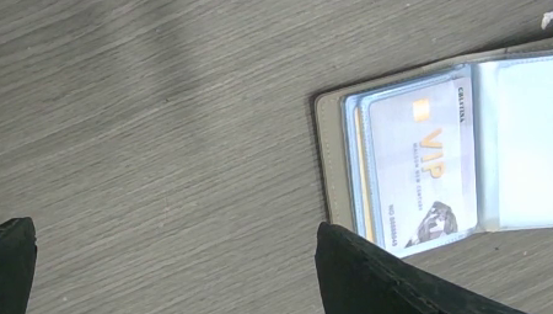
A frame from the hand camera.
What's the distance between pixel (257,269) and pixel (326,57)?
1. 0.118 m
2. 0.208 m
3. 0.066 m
1. 0.118 m

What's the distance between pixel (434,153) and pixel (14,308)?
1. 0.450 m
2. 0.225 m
2. 0.225 m

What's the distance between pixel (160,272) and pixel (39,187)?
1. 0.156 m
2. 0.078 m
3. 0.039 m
2. 0.078 m

